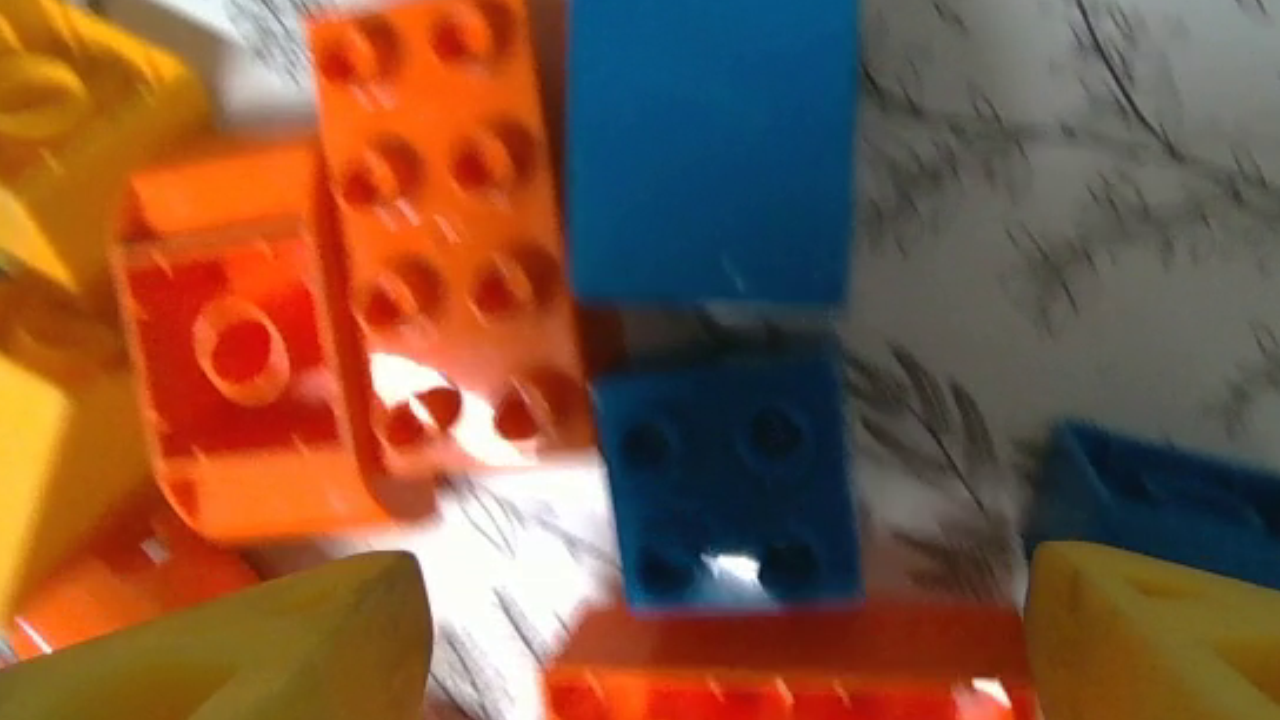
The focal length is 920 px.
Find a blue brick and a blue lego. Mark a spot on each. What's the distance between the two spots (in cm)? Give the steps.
Blue brick: at (723, 452), depth ≈ 11.4 cm
Blue lego: at (714, 62), depth ≈ 9.9 cm
Gap across the image ≈ 4.6 cm
Depth gap = 11.4 - 9.9 = 1.5 cm
Total distance = √(gap across the image² + depth gap²) = √(4.6² + 1.5²) = 4.8 cm
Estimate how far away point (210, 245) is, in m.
0.125
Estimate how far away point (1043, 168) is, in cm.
12.4
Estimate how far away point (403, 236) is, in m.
0.120
